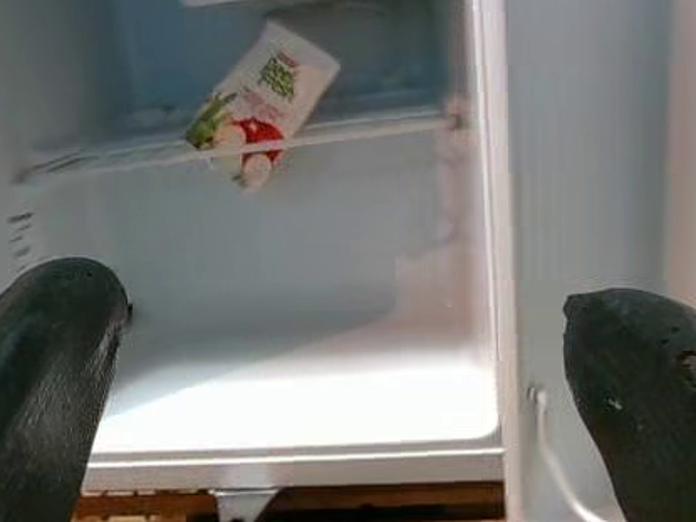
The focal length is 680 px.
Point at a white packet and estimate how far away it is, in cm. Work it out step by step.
Position in the image: (259, 103)
Endpoints: (227, 152), (305, 38)
Span in the image = sqrt((305 - 227)^2 + (152 - 38)^2) = 138 px
True span: about 11.2 cm
Depth = focal length * true span / span in the image = 680 * 11.2 / 138 = 55.2 cm
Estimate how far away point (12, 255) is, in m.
0.526
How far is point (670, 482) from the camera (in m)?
0.076
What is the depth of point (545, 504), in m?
0.301
